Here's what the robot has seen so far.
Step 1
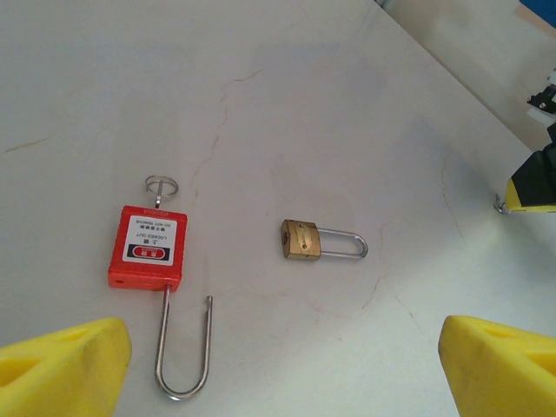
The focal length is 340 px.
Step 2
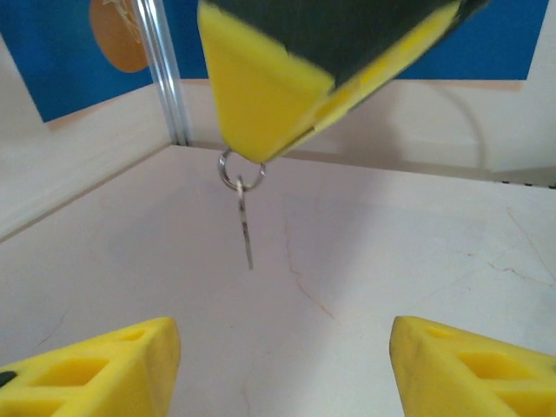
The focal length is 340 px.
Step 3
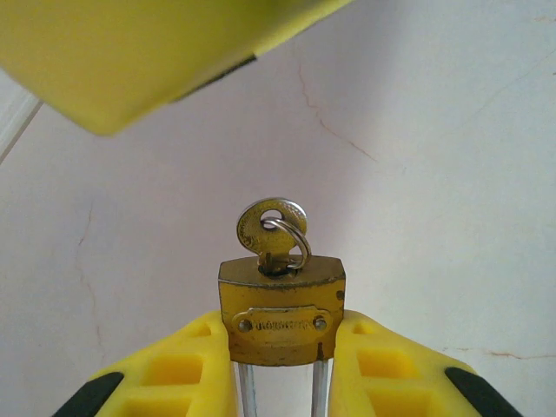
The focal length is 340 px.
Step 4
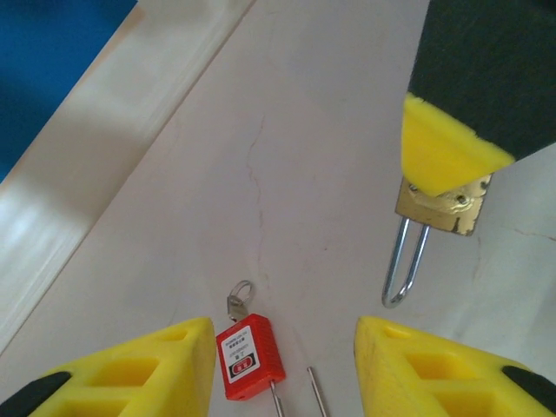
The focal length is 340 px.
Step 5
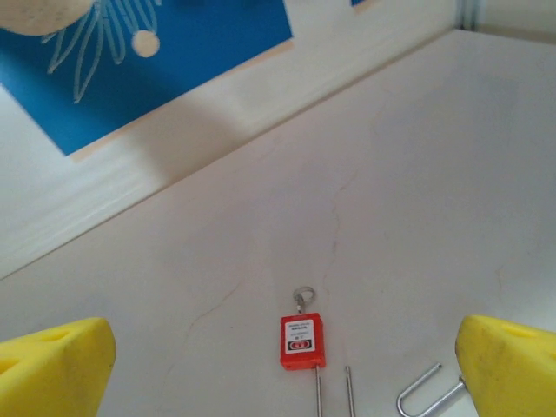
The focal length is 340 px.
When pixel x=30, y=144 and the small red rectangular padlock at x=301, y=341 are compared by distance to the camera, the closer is the small red rectangular padlock at x=301, y=341.
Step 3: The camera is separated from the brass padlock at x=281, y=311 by 80 millimetres.
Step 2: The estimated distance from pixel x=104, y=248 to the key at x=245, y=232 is 188 millimetres.
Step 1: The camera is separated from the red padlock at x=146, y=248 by 195 millimetres.
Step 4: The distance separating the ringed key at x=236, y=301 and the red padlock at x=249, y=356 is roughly 53 millimetres.
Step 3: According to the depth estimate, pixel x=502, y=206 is 213 millimetres from the camera.
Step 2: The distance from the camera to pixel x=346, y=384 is 265 millimetres.
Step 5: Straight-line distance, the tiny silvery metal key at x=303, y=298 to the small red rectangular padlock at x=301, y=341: 60 millimetres.
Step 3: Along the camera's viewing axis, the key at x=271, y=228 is 87 millimetres out.
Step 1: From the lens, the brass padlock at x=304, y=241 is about 251 millimetres away.
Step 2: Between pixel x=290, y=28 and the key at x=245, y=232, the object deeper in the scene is the key at x=245, y=232.
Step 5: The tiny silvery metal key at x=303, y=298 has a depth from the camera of 366 millimetres.
